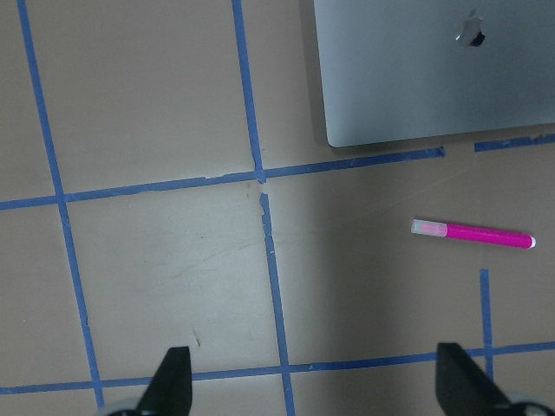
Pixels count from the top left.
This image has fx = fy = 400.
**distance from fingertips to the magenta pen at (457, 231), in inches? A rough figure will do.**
That's about 13in.

